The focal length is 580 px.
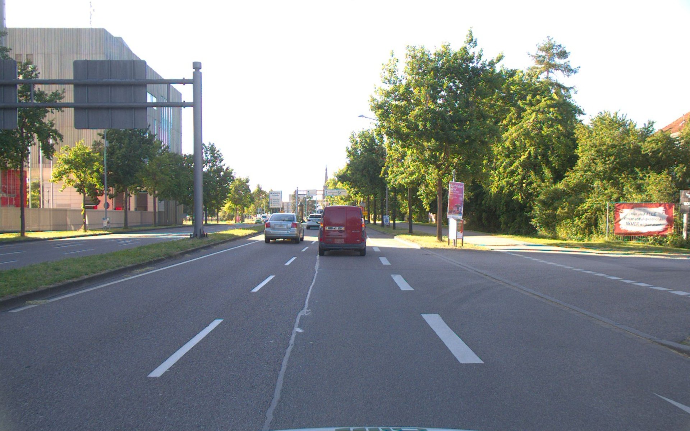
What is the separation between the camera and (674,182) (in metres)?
27.7

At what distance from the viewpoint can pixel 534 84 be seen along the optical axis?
44726 millimetres

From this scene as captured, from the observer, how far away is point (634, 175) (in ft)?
102

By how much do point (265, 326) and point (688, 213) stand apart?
25.8 metres

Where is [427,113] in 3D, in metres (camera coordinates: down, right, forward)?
(-4.32, 3.53, 26.72)

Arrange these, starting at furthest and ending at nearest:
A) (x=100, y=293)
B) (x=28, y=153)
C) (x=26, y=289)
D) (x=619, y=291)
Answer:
(x=28, y=153) → (x=619, y=291) → (x=100, y=293) → (x=26, y=289)

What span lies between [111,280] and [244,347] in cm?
757

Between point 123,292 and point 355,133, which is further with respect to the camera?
point 355,133

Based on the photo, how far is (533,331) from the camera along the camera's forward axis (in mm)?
7747

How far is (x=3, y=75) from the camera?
1035 inches

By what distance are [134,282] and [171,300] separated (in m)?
2.89

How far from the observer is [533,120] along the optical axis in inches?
1588

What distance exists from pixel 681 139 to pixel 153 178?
5595cm

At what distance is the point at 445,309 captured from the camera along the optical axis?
946 centimetres

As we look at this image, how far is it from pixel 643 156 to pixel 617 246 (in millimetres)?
8787

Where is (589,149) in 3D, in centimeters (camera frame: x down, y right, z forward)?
(-336, 1355, 3289)

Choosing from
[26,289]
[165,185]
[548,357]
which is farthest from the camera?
[165,185]

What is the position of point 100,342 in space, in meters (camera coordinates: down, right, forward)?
(1.45, -2.91, 6.75)

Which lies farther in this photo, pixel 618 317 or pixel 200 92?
pixel 200 92

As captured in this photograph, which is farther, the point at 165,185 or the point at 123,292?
the point at 165,185

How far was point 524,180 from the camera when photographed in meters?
39.8

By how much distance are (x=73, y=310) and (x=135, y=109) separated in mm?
19216

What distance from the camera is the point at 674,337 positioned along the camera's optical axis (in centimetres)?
763
